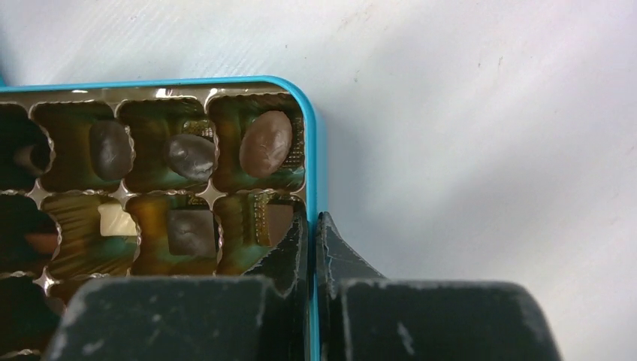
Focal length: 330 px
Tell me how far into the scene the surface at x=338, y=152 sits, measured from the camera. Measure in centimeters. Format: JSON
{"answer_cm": 19.0}
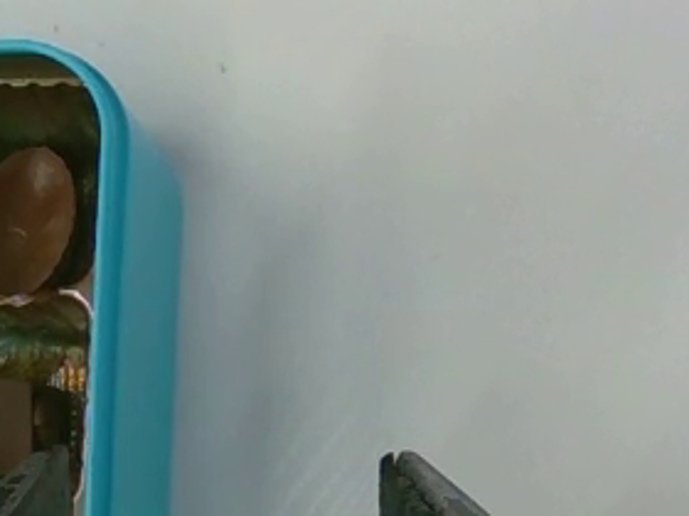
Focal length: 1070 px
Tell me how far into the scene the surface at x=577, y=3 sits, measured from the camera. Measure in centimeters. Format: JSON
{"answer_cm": 26.5}
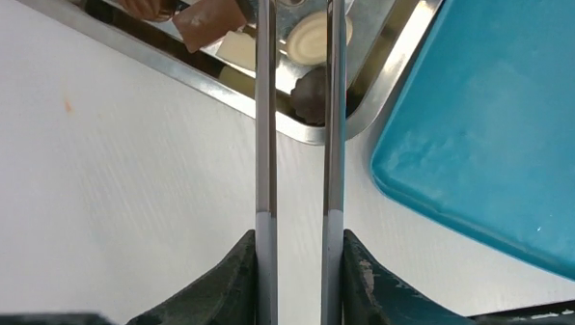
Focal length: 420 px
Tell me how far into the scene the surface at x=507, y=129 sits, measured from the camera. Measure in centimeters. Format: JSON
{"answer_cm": 23.8}
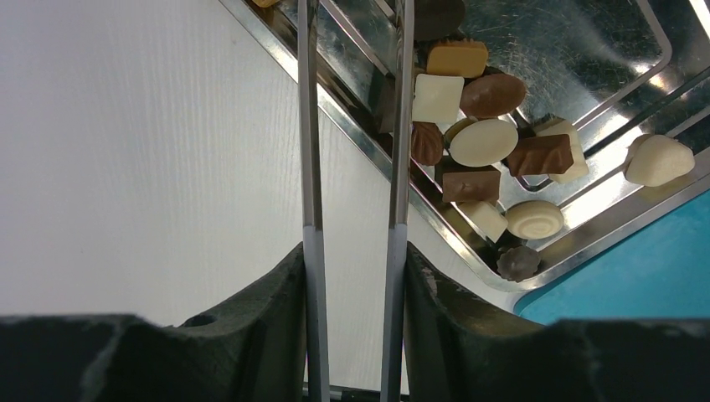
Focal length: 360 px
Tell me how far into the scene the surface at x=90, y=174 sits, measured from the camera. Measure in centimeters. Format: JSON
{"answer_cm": 26.1}
